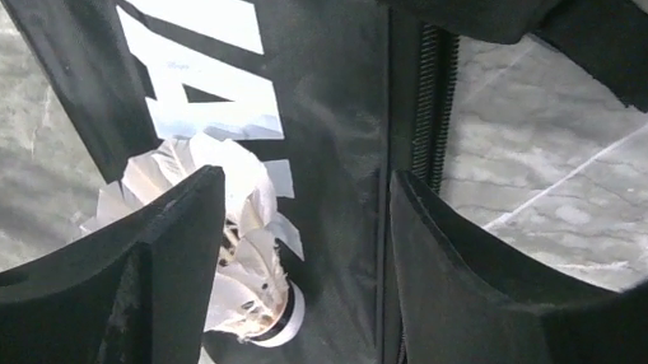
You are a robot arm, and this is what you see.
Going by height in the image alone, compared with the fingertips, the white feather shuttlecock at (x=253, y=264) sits lower.
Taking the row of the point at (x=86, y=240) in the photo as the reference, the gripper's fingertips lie above it.
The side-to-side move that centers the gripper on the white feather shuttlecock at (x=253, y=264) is 0.7 in to the left.
